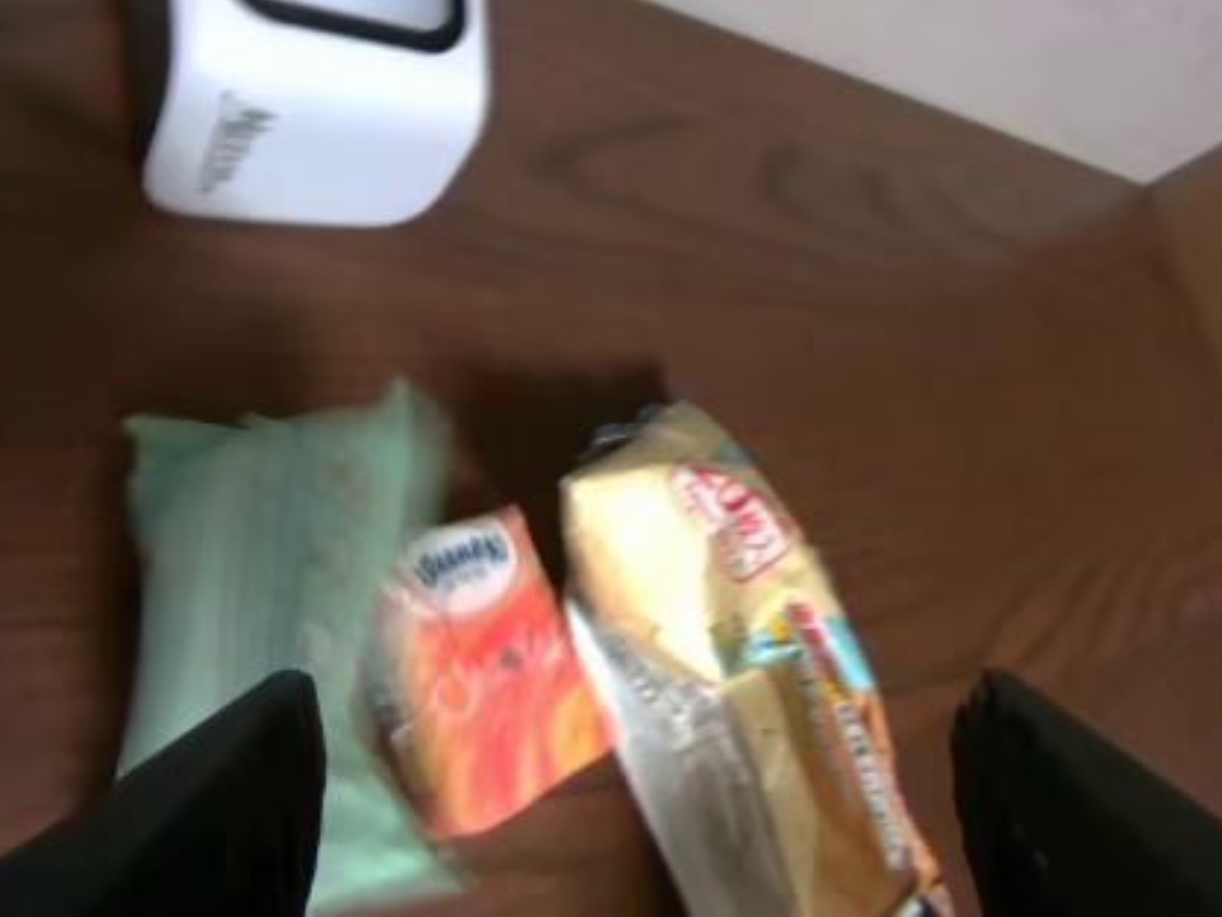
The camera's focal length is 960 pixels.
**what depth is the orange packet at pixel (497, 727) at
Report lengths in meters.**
0.241 meters

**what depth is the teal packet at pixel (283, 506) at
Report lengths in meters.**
0.217 meters

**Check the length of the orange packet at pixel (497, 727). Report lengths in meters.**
0.072 meters

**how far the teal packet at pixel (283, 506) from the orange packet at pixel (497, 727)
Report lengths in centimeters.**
7.8 centimeters

